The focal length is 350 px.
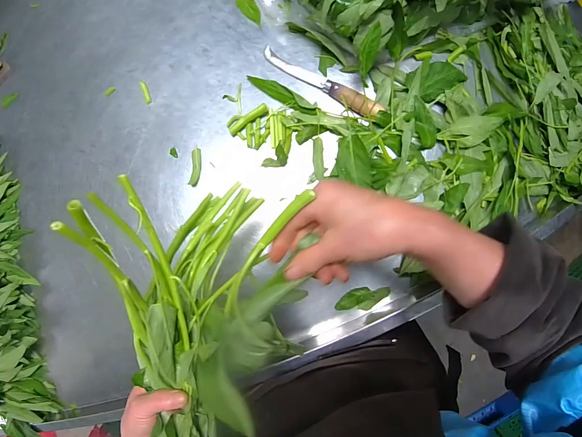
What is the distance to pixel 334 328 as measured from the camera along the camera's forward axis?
18.78 inches

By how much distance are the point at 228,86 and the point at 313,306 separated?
0.344m

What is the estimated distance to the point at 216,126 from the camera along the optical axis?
1.604 feet

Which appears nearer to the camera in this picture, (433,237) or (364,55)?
(433,237)

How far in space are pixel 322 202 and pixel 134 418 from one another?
273 millimetres

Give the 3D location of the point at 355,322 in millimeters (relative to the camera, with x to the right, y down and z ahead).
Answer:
(95, 147, 480)

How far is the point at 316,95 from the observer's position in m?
0.495

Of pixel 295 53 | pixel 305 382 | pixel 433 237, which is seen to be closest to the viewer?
pixel 433 237

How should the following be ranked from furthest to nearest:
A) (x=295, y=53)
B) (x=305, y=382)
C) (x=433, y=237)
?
(x=295, y=53)
(x=305, y=382)
(x=433, y=237)

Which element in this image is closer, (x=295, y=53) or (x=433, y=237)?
(x=433, y=237)

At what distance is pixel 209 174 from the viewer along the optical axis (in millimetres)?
489

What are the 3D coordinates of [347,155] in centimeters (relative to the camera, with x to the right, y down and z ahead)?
(7.7, -8.3, 46.2)

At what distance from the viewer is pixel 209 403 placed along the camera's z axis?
283 mm

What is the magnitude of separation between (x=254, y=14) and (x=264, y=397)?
0.548 m

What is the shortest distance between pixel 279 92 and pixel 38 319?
0.576 m

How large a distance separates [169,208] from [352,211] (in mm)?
321

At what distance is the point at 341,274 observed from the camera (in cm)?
29.9

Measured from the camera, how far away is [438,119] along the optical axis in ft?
1.554

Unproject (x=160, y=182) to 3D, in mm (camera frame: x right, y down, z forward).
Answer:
(-189, -53, 485)

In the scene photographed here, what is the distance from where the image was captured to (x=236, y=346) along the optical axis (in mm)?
291

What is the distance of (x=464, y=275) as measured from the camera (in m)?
0.250

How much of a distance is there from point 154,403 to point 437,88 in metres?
0.542

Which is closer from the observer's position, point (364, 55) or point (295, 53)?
point (364, 55)
